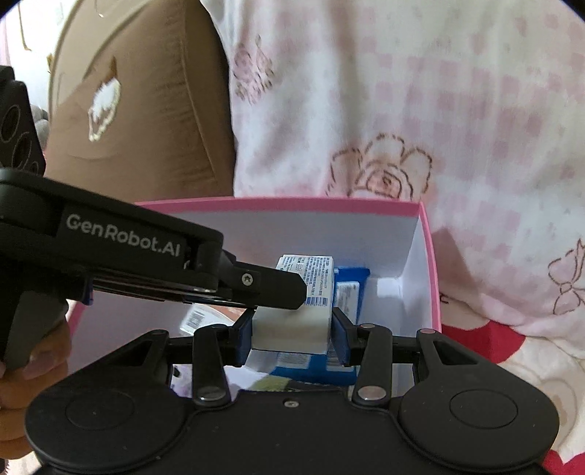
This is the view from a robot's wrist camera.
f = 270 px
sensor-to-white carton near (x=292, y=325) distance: 12.2 centimeters
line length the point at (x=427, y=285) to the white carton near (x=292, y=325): 9.6 centimeters
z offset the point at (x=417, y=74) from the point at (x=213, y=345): 8.2 centimeters
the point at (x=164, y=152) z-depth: 30.3 centimeters
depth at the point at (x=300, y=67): 19.9 centimeters
